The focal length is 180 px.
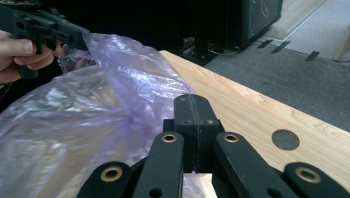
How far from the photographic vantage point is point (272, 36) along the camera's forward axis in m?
1.70

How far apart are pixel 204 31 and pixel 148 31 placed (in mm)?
521

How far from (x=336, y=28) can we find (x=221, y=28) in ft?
3.38

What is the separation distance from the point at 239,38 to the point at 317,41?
2.144 feet

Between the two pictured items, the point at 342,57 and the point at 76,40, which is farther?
the point at 342,57

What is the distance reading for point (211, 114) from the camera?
0.09 metres

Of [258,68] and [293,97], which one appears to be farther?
[258,68]

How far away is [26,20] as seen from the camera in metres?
0.20

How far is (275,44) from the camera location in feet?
5.29

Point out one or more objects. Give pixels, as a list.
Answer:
- film [81,114]

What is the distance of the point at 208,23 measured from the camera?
1529 mm

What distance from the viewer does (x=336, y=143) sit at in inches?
13.33

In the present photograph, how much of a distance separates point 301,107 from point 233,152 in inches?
52.01

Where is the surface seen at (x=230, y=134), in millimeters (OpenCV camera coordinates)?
(24, 15, 76)

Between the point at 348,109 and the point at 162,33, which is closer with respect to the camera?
the point at 348,109

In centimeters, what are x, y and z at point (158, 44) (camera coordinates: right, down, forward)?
(-13.7, -47.3, 157.5)

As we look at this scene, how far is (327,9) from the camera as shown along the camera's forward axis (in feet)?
5.89

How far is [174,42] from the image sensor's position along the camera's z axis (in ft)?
5.48
